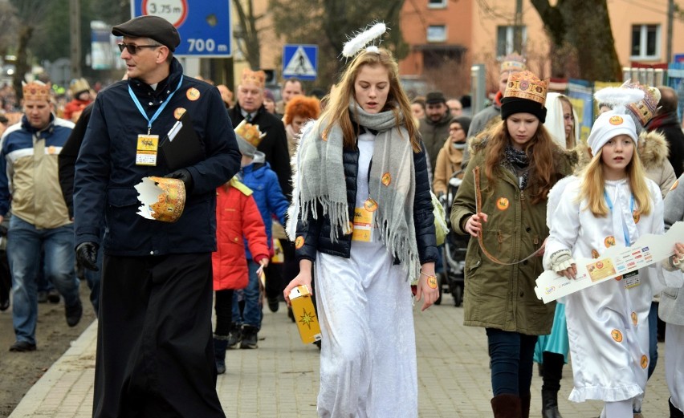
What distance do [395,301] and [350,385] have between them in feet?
1.92

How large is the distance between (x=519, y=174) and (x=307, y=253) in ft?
5.14

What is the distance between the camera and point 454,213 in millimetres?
10332

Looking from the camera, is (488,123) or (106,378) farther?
(488,123)

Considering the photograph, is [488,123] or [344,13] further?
[344,13]

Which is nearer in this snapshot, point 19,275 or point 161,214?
point 161,214

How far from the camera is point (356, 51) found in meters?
9.35

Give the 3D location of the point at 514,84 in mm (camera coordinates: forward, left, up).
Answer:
(10136, -902, 652)

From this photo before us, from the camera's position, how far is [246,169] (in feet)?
48.2

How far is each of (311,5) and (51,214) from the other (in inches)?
2237

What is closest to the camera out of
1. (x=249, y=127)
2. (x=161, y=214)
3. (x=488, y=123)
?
(x=161, y=214)

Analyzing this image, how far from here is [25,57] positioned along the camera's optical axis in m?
66.3

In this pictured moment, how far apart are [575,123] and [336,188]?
3606 millimetres

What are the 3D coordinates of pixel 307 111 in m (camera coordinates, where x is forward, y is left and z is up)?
(17.84, 0.32, 0.90)

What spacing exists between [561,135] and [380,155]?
2.99m

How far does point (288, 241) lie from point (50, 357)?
224 centimetres

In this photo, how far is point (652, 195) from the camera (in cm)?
954

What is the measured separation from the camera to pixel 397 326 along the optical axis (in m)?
9.06

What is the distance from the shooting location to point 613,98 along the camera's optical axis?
10211mm

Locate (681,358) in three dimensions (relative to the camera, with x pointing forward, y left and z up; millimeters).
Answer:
(10084, -1772, -778)

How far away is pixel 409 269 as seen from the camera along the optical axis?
29.8 ft

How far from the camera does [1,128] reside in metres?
21.9

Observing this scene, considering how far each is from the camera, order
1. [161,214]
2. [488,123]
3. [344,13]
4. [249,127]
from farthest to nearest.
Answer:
[344,13] > [249,127] > [488,123] > [161,214]
